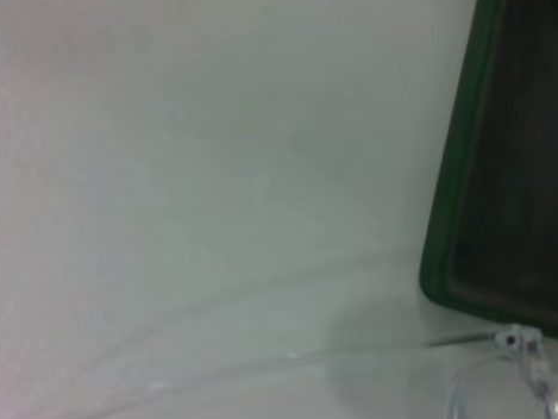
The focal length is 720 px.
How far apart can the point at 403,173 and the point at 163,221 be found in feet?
0.254

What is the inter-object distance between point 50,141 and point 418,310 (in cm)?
12.0

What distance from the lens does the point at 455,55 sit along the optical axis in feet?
0.785

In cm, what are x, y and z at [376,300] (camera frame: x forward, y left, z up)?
(22.2, -3.0, -2.8)

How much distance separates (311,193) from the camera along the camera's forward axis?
220 mm

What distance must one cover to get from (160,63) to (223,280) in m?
0.066

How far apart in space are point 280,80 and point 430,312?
0.087m

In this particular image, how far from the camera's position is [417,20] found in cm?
23.8

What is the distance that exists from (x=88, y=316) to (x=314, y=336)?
65mm

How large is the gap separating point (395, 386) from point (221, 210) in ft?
0.251

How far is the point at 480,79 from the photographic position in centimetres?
22.2

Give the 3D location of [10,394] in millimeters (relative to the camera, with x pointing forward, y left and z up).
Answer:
(196, 71, -49)

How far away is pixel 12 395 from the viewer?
0.642 feet

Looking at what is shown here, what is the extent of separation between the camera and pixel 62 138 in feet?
0.678

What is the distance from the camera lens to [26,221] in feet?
0.662

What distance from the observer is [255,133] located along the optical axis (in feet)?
0.720

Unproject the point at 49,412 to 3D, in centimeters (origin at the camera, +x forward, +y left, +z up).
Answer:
(19.7, 6.1, -5.5)

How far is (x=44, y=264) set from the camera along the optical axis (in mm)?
202
